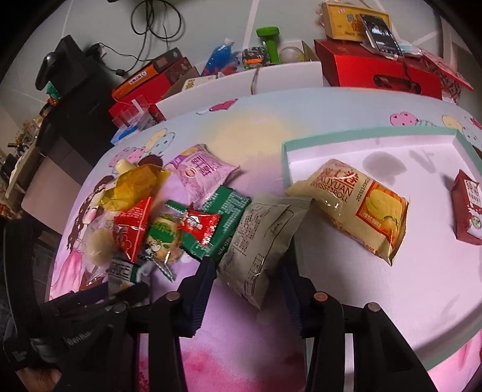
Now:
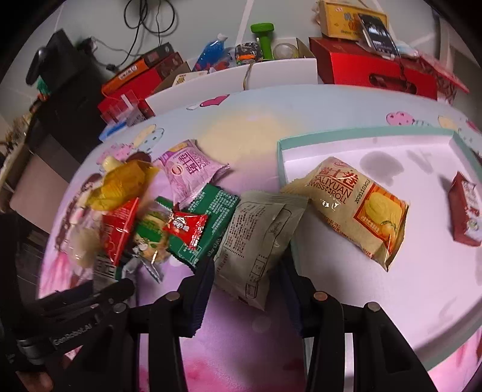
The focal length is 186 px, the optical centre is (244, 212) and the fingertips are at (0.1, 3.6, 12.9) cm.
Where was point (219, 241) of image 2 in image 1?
[230, 239]
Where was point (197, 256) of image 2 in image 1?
[208, 253]
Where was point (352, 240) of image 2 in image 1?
[355, 238]
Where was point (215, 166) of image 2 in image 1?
[227, 168]
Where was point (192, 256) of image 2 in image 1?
[204, 253]
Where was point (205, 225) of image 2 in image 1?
[217, 224]
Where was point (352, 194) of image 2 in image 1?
[353, 193]
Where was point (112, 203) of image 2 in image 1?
[124, 204]
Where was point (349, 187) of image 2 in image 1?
[350, 185]
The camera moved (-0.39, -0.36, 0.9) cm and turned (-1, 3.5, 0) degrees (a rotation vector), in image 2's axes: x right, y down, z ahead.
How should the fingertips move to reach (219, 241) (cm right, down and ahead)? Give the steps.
Match in image 1: (230, 239)
Lens distortion: small
Without the rotation = (230, 239) rotated by (1, -3.5, 0) degrees = (219, 236)
Parallax in y = 236 − 241 = -5 px, too small to triangulate
Estimated depth ≈ 14.5 cm
Right of the camera = (x − centre x) × depth / focal length = (219 − 244) × 14.5 / 186 = -1.9 cm
Down from the camera = (y − centre y) × depth / focal length = (241 − 212) × 14.5 / 186 = 2.3 cm
From the fingertips = (right, down, depth) − fingertips = (-1.9, 2.3, 14.5) − (0.1, 3.6, 12.9) = (-2.0, -1.3, 1.6) cm
Between the fingers? no
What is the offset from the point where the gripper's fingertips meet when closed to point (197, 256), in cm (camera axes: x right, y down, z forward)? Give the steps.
Match in image 1: (208, 253)
Lens distortion: small
Without the rotation = (208, 253) rotated by (1, -3.5, 0) degrees = (196, 250)
Parallax in y = 250 − 256 = -6 px, too small to triangulate
Estimated depth ≈ 14.0 cm
Right of the camera ≈ -3.7 cm
Down from the camera ≈ 3.5 cm
From the fingertips = (right, down, depth) − fingertips = (-3.7, 3.5, 14.0) − (0.1, 3.6, 12.9) = (-3.8, -0.1, 1.1) cm
Between the fingers? maybe
